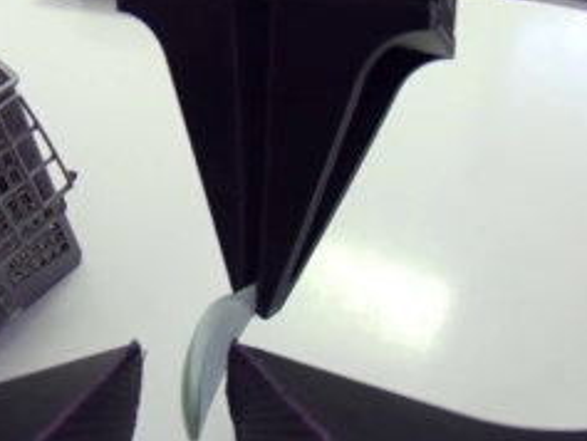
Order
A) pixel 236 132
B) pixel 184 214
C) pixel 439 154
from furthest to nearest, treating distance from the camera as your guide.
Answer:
1. pixel 439 154
2. pixel 184 214
3. pixel 236 132

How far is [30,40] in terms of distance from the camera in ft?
1.492

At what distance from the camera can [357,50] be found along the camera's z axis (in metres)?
0.101

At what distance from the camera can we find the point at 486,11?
0.466m

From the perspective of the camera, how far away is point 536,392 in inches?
9.32

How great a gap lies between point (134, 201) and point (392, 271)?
5.95 inches

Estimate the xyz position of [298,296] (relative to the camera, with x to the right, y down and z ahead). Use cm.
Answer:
(0.3, 3.7, 27.4)

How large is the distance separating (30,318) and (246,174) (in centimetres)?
19.8

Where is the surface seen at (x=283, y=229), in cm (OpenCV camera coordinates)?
(-0.2, 0.2, 12.2)

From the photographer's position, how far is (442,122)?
36.1 centimetres

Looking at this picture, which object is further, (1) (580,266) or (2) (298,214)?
(1) (580,266)

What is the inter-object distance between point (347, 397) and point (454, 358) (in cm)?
19.7

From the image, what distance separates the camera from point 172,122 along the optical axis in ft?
1.199

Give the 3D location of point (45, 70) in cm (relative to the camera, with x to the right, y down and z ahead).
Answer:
(-20.1, -12.5, 41.8)

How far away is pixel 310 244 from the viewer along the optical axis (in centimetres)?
13.0

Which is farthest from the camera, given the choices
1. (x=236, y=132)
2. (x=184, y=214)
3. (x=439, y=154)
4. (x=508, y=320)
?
(x=439, y=154)

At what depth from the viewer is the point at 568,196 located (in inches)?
12.47

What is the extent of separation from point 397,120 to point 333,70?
0.268m

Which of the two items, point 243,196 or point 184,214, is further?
point 184,214

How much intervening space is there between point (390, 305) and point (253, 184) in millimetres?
162

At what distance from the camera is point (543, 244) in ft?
0.962
